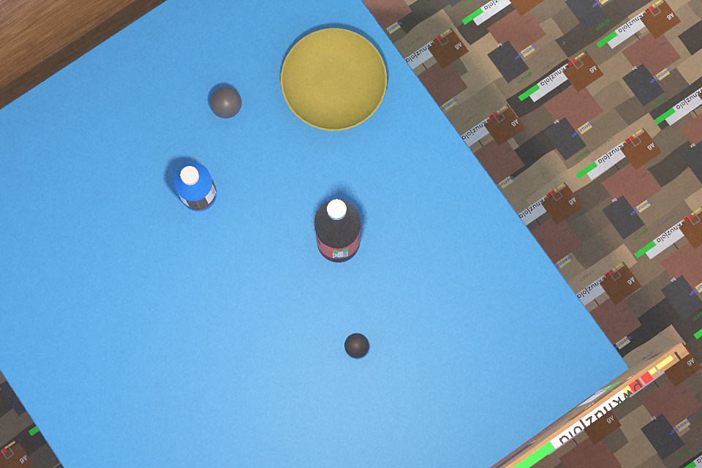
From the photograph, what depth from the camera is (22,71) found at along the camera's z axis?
9.178ft

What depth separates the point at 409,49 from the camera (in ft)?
11.38

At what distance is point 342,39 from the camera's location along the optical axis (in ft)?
8.80

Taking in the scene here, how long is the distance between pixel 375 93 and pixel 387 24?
84.6 centimetres

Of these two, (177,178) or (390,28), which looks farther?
(390,28)

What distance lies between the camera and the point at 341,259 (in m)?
2.61

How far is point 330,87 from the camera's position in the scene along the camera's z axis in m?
2.69

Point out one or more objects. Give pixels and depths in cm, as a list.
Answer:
- ball (356,345): 257.0 cm
- bottle (338,230): 242.0 cm

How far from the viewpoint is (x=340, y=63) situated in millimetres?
2696

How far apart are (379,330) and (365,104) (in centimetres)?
40.5

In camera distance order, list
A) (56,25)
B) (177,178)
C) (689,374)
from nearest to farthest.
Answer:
(177,178) → (56,25) → (689,374)

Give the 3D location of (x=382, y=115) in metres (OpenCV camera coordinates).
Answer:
(0.057, -0.211, 2.684)

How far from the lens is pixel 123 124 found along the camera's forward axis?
8.797 feet

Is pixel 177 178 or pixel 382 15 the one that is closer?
pixel 177 178

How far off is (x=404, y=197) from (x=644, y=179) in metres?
0.95

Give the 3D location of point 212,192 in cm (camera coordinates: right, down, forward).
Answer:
(-23.9, -7.1, 259.5)

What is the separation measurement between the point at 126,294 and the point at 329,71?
537 millimetres

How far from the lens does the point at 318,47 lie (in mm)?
2689
